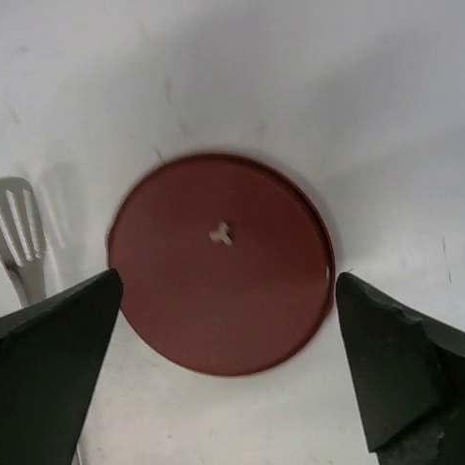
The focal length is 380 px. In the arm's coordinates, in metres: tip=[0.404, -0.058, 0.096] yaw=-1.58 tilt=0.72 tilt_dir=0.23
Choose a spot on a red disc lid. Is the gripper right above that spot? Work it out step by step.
Red disc lid: at (220, 247)
Where the gripper would land: (258, 243)
Error right in the picture ≈ -0.022 m
Error up in the picture ≈ -0.004 m
Picture right, in the arm's axes = (cos(yaw), sin(yaw)) = (cos(-1.58), sin(-1.58)) = (-0.009, -1.000)
Picture up, in the arm's axes = (-sin(yaw), cos(yaw)) = (1.000, -0.009)
Move = error right × picture right + error up × picture up = -0.022 × (-0.009, -1.000) + (-0.004) × (1.000, -0.009) = (-0.004, 0.022) m
Target = tip + move = (0.404, -0.058) + (-0.004, 0.022) = (0.400, -0.036) m
Distance to move = √((-0.004)² + 0.022²) = 0.022 m
Lined up (within 0.02 m)? 0.022 ≥ 0.02, so no
